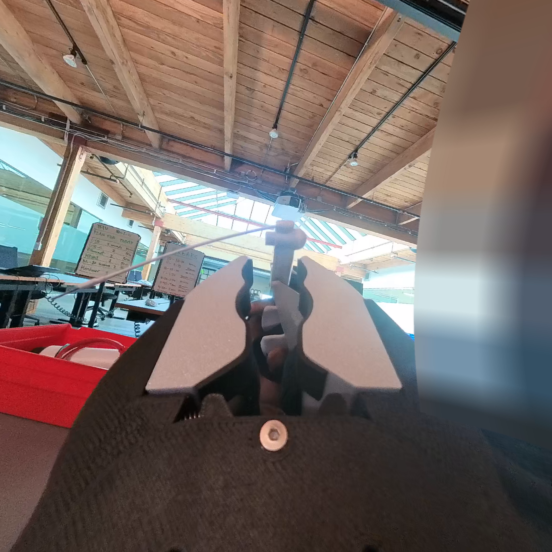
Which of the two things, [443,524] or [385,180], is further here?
[385,180]

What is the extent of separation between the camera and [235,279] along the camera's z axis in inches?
4.16

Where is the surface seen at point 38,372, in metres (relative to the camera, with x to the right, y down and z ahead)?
(-0.367, 0.149, 0.358)

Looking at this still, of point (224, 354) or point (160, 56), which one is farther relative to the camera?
point (160, 56)

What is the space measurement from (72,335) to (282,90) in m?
3.262

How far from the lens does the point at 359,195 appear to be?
4.310 metres

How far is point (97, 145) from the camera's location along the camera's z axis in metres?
3.968

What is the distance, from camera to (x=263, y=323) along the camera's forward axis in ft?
0.656

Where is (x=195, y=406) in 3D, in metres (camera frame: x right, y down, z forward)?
(-0.022, 0.036, 0.064)

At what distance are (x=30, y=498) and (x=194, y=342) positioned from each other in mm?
361

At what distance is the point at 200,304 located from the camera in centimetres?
9.1

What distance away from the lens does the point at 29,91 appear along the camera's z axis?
9.719 feet

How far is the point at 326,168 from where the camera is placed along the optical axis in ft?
13.361

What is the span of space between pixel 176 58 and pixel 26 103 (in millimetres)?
3182

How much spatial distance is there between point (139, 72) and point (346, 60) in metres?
2.551

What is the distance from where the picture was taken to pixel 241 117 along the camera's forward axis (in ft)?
10.863

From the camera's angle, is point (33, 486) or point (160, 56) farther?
point (160, 56)

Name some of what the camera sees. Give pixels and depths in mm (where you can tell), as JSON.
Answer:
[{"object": "stem", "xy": [282, 254], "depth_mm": 139}, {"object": "red bin", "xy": [44, 388], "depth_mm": 358}, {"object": "thin white cable", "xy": [155, 258]}]
